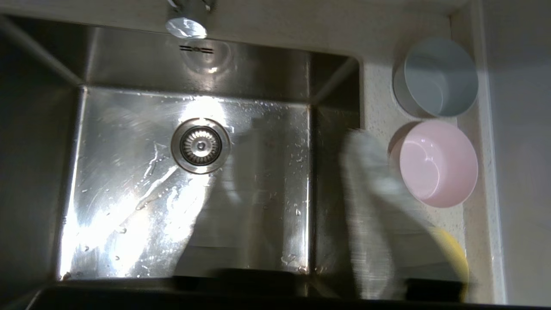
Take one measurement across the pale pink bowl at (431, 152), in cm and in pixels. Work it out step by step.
True size ≈ 12.9 cm
Edges: (416, 125), (460, 203)
Apparent size = sqrt((460 - 416)^2 + (203 - 125)^2) = 90 px
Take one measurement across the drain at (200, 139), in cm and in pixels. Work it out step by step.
True size ≈ 11.8 cm
Edges: (200, 118), (200, 173)
Apparent size = 173 - 118 = 55 px
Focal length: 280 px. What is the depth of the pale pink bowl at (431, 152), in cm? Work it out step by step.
Distance from the camera = focal length * true size / apparent size = 280 * 12.9 / 90 = 40.1 cm
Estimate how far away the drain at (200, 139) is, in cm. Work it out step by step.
Distance from the camera = focal length * true size / apparent size = 280 * 11.8 / 55 = 60.1 cm
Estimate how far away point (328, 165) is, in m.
0.528
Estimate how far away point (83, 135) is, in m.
0.549
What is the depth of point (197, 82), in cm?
53.9
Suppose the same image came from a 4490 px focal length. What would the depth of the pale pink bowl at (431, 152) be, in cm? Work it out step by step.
Distance from the camera = focal length * true size / apparent size = 4490 * 12.9 / 90 = 643.6 cm
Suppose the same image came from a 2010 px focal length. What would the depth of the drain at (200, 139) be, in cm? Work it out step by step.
Distance from the camera = focal length * true size / apparent size = 2010 * 11.8 / 55 = 431.2 cm
